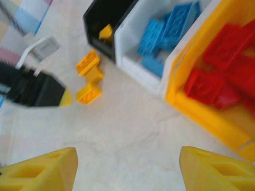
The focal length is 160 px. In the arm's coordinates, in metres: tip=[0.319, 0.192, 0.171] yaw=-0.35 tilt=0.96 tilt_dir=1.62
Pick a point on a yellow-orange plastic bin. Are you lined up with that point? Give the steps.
Yellow-orange plastic bin: pixel (207, 115)
Spot straight below the gripper: (183, 157)
Offset right in the image ≈ 0.042 m
Offset up in the image ≈ 0.045 m
Image right, in the arm's axes = (cos(yaw), sin(yaw)) = (cos(-0.35), sin(-0.35)) = (0.939, -0.343)
Image up, in the arm's axes = (-sin(yaw), cos(yaw)) = (0.343, 0.939)
Move = offset right * image right + offset up * image up = 0.042 * (0.939, -0.343) + 0.045 * (0.343, 0.939) = (0.055, 0.028) m
Goal = tip + move = (0.319, 0.192) + (0.055, 0.028) = (0.374, 0.220) m
Distance to move = sqrt(0.055^2 + 0.028^2) = 0.062 m
Lined up (within 0.02 m)? 0.062 >= 0.02, so no
